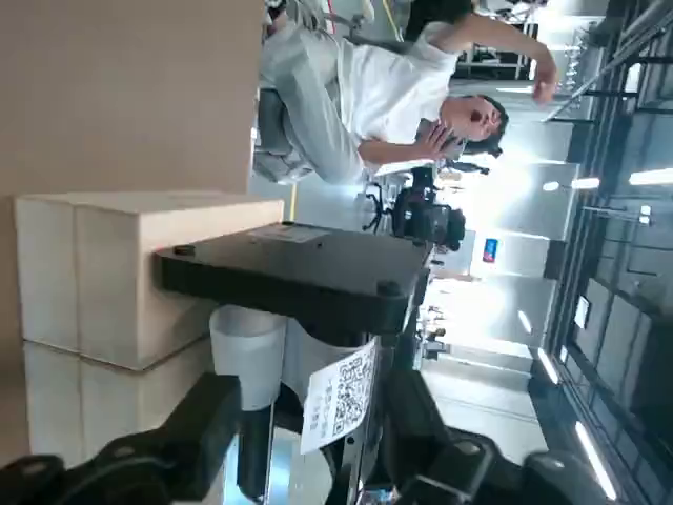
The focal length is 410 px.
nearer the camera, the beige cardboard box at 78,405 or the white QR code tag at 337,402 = the white QR code tag
